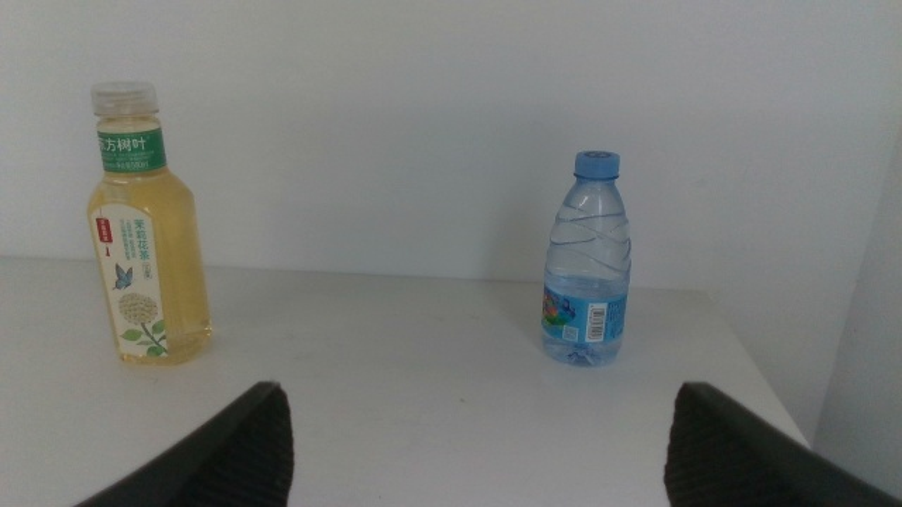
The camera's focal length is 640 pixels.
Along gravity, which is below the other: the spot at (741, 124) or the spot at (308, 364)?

It's the spot at (308, 364).

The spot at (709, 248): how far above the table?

Its height is 0.048 m.

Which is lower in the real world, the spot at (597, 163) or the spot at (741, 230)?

It's the spot at (741, 230).

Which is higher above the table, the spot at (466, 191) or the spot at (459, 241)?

It's the spot at (466, 191).

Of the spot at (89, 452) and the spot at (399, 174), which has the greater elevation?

It's the spot at (399, 174).

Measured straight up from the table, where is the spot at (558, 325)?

Its height is 0.035 m.

